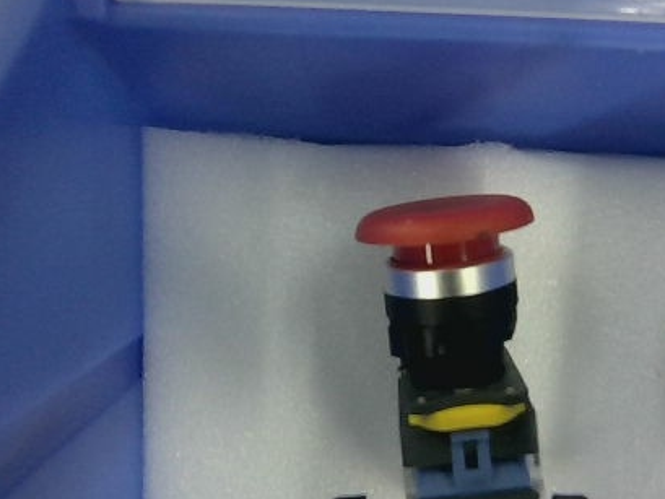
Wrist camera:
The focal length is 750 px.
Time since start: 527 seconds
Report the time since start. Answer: The time since start is 527 seconds.
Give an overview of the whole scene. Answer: A blue bin with a white, foam-like lining holds a red mushroom-head push button lying on its side. The button has a silver collar, a black body and a yellow part lower down, with a blue-grey section at the bottom of the view. Small dark tips, likely the gripper's fingers, show at the bottom edge.
Compute the depth of the red-capped button at pixel 449,335 in camera coordinates. Answer: roughly 15.7 cm
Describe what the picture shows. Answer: A push button with a wide red mushroom-shaped head and a black body lies on a white foam-like surface inside a blue container.
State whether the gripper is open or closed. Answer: It looks open.
